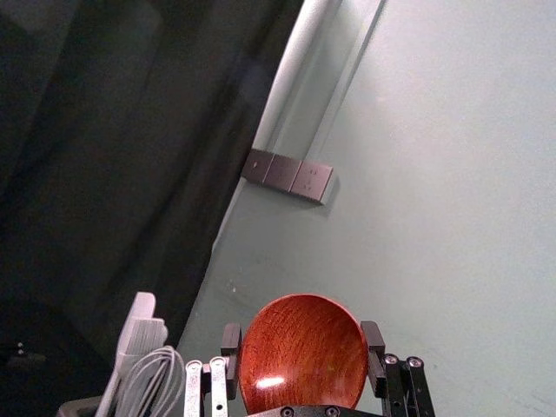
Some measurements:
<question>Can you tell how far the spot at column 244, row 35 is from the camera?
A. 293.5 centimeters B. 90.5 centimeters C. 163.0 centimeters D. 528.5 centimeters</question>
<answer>B.</answer>
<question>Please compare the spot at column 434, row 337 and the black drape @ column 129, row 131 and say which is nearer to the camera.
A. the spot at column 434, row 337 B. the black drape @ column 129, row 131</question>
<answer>A.</answer>
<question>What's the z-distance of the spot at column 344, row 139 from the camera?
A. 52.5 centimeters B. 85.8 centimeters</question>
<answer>B.</answer>
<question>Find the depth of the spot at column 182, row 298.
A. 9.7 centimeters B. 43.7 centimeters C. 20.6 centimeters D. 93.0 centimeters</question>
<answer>D.</answer>
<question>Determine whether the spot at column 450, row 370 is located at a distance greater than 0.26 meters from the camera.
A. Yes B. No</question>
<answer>A.</answer>
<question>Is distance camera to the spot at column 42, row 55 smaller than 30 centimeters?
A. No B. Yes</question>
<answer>A.</answer>
